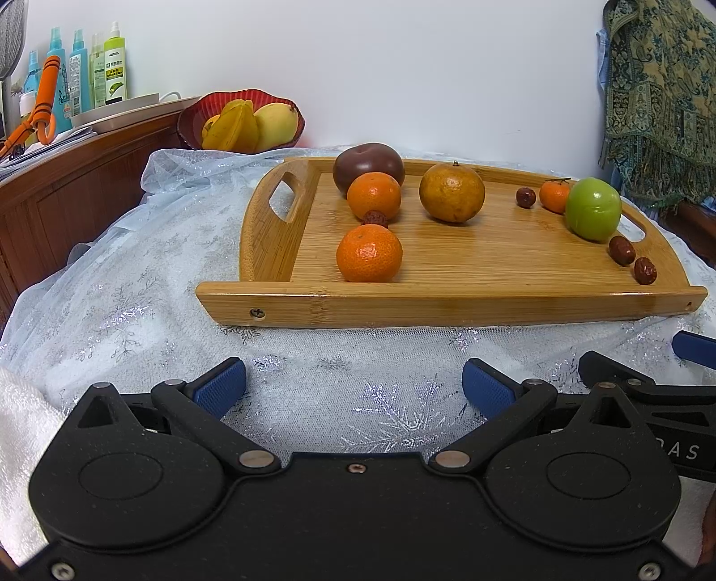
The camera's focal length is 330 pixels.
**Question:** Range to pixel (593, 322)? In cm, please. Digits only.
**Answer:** 17.6

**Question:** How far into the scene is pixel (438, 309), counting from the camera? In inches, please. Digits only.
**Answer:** 6.5

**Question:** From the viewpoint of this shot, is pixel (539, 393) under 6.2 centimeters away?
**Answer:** No.

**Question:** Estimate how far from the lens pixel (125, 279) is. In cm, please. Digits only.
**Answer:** 21.9

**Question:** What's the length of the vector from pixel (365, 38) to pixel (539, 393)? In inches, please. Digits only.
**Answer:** 27.4

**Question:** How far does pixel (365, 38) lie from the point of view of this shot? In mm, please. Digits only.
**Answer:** 542

